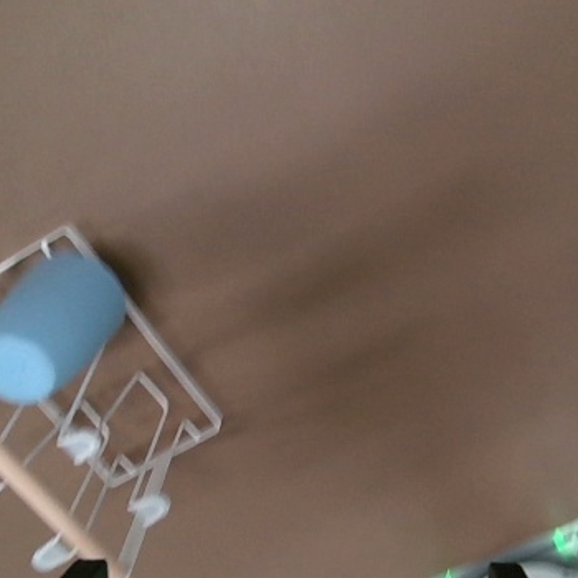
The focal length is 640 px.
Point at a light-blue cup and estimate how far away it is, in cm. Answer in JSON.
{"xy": [63, 311], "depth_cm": 45.3}
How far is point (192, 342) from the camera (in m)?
0.58
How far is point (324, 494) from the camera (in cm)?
65.7
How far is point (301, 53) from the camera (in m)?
0.47
